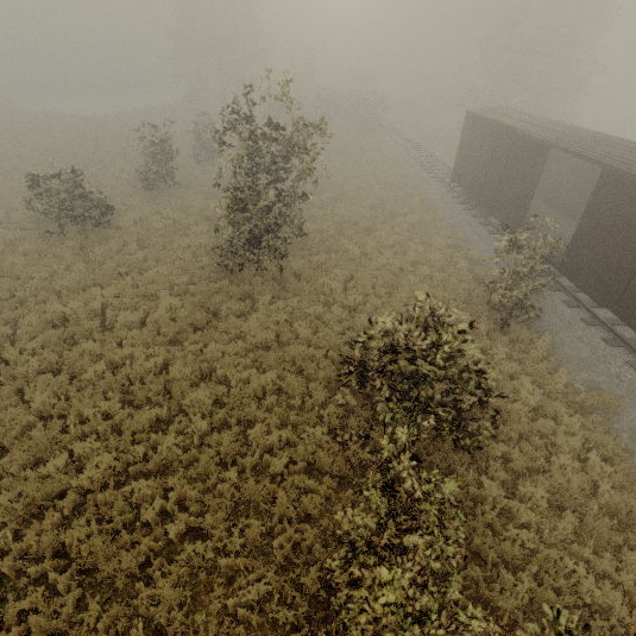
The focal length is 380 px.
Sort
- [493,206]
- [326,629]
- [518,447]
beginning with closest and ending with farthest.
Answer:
[326,629] → [518,447] → [493,206]

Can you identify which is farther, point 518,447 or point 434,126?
point 434,126

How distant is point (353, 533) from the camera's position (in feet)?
17.5

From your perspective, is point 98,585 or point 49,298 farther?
point 49,298

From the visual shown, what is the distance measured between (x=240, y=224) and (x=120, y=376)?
19.7 feet

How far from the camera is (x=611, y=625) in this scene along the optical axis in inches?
264

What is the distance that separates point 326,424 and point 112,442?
478 centimetres

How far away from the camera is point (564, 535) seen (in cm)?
774

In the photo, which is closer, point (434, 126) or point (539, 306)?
point (539, 306)

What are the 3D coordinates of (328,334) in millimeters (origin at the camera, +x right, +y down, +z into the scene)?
(324, 470, 11461)

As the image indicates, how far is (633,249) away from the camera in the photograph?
10214 millimetres

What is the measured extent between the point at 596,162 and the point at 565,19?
1155 inches

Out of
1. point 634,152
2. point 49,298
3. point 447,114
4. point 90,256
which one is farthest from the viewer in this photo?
point 447,114

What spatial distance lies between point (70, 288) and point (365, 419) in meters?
11.3

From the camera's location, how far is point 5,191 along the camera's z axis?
20282mm

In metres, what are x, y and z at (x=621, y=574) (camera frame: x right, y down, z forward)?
(5.37, 4.52, 7.03)

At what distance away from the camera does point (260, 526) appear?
7696 millimetres

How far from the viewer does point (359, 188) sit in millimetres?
23387

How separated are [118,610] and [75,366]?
607 centimetres

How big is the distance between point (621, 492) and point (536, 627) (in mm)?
4825

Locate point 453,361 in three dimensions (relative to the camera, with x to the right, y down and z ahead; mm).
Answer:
(2566, 813, 7257)

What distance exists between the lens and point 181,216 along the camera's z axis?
60.5ft
